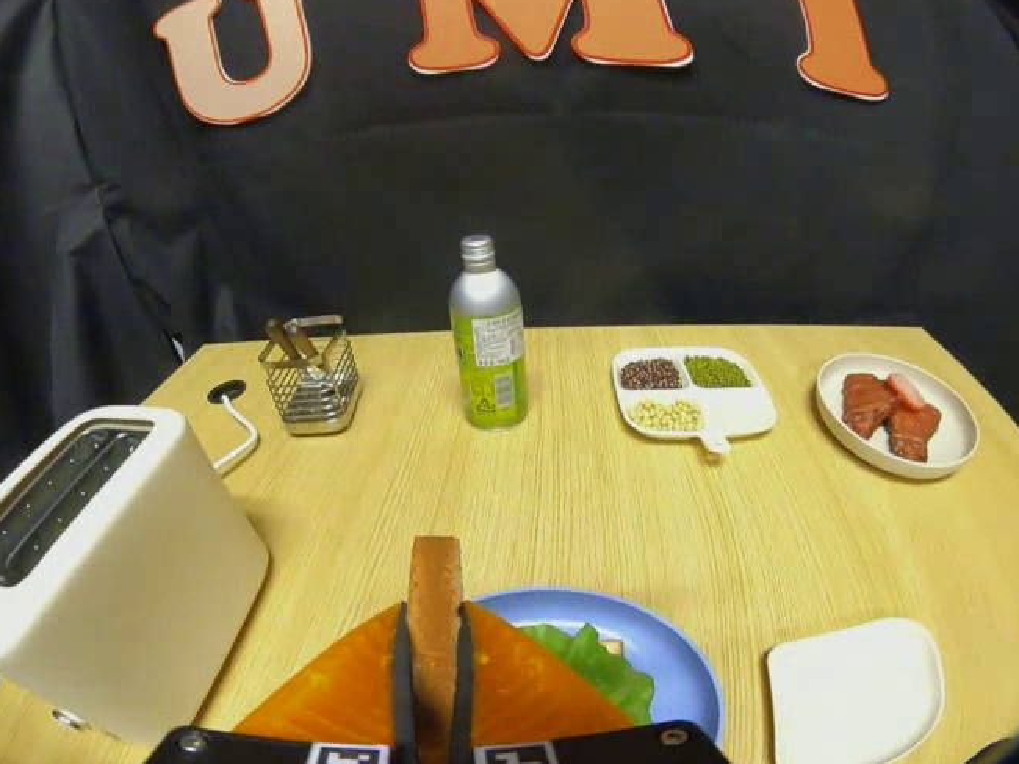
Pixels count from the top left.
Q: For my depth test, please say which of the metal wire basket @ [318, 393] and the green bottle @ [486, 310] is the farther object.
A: the metal wire basket
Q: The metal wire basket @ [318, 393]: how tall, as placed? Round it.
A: 10 centimeters
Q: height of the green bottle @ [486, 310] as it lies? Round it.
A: 20 centimeters
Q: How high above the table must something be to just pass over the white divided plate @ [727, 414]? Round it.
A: 2 centimeters
